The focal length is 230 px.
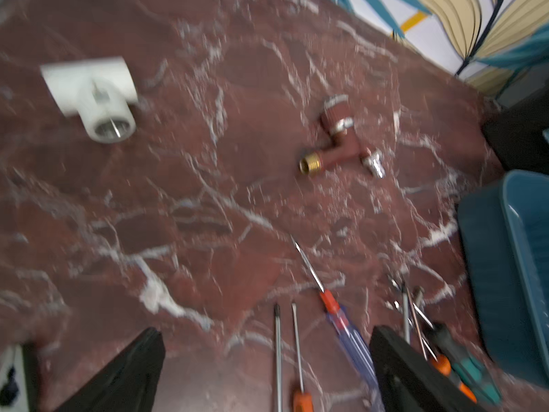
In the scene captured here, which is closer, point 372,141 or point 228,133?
point 228,133

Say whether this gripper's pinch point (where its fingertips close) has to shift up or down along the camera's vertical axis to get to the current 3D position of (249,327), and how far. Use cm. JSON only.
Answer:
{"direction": "down", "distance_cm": 5.7}

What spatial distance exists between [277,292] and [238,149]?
149 millimetres

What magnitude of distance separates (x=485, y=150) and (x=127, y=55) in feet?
1.82

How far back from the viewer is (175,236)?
0.21m

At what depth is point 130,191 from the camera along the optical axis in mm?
211

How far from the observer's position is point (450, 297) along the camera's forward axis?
0.31 meters

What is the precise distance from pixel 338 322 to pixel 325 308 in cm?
1.8

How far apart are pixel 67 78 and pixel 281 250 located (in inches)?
9.26

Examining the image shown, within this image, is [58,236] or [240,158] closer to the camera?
[58,236]

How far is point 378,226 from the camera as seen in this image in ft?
0.97

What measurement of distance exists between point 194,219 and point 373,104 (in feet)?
0.99

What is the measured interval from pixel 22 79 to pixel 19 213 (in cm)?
11.9

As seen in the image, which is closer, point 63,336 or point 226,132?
point 63,336

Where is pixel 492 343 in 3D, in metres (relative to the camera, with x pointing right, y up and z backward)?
(0.260, -0.154, -0.285)

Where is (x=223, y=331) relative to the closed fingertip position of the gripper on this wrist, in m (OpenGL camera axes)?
(-0.044, -0.057, -0.114)

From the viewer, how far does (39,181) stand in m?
0.19

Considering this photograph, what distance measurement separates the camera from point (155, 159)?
0.23 m

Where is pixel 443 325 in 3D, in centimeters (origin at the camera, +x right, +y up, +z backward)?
(19.1, -12.7, -26.9)

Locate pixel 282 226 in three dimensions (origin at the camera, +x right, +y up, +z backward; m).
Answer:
(0.008, -0.021, -0.253)

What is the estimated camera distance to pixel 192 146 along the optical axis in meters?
0.24

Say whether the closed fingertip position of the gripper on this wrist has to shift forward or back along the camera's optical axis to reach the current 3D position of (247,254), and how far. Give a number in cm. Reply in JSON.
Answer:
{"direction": "forward", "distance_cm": 13.8}

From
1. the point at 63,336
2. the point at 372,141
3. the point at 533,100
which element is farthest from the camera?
the point at 533,100

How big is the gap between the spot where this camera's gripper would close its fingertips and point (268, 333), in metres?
0.14

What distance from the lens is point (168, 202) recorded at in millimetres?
220

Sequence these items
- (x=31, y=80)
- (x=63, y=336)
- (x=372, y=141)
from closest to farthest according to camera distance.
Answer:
(x=63, y=336), (x=31, y=80), (x=372, y=141)

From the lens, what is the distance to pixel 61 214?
7.43 inches
